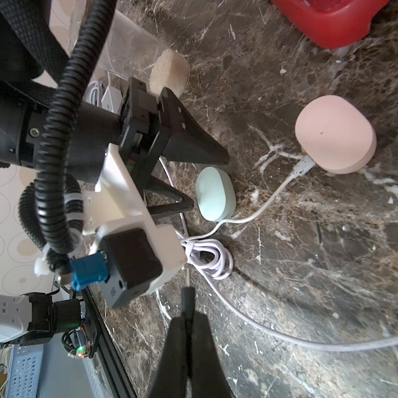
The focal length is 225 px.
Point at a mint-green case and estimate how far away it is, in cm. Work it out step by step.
Location: (216, 194)
Edge pixels: (196, 198), (233, 188)
Size in the image = √((233 − 196)² + (198 − 188)²) = 38 px
Real size ≈ 4.4 cm
Distance = focal length × real size / size in the image = 225 × 4.4 / 38 = 26.1 cm
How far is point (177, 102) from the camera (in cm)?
18.5
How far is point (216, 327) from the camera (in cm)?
25.5
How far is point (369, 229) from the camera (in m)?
0.164
